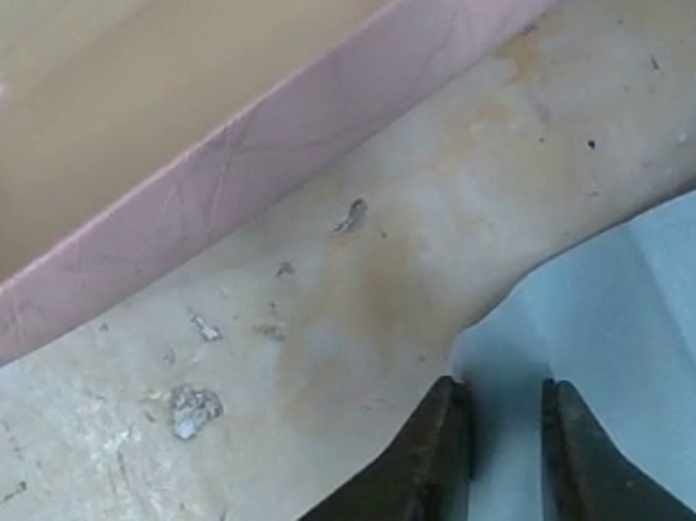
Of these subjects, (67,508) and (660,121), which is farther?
(67,508)

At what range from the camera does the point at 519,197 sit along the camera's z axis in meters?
0.148

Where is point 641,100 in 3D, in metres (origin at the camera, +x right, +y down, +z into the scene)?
(0.048, -0.026, 0.143)

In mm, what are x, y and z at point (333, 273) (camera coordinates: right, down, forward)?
(-2, 2, 154)

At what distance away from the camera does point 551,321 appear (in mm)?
147

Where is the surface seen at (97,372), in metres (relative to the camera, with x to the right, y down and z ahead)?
(-0.042, 0.019, 0.162)

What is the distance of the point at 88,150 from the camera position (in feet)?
0.502

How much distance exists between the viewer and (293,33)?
0.139 m

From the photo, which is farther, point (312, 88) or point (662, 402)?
point (662, 402)

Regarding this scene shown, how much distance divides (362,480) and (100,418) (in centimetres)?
7.5

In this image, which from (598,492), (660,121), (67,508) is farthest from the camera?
(67,508)

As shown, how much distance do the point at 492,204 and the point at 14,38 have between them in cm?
8.1

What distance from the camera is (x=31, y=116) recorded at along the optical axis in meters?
0.154

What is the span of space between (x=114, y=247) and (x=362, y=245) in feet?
0.180

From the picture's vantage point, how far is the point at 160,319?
0.160 m

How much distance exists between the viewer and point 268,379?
0.157 metres

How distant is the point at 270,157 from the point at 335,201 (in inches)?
1.97

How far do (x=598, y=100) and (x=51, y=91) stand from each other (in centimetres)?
8.8

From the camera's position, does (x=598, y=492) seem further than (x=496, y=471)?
No

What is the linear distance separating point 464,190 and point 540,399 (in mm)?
38

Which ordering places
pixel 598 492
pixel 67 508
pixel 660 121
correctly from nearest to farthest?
pixel 598 492
pixel 660 121
pixel 67 508

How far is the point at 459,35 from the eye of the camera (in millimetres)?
100

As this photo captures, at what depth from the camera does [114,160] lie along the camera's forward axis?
152mm
